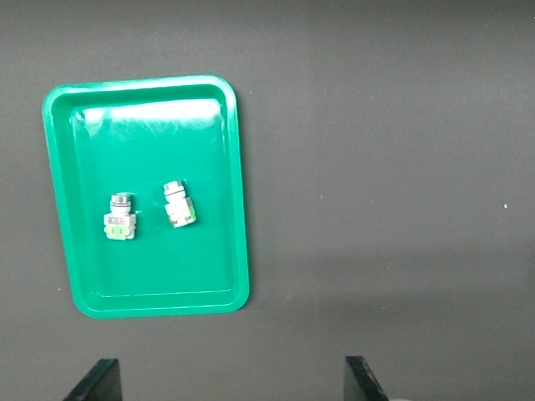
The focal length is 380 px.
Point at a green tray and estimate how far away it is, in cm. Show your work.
Position in the image: (131, 137)
Edge pixels: (137, 81), (154, 315)
Size in the image = √((154 - 137)² + (315 - 81)²) = 235 px
Physical size ≈ 33.1 cm
Depth = focal length · physical size / size in the image = 380 · 33.1 / 235 = 53.5 cm
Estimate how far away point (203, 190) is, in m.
0.56
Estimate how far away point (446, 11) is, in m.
0.50
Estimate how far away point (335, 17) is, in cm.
50.8
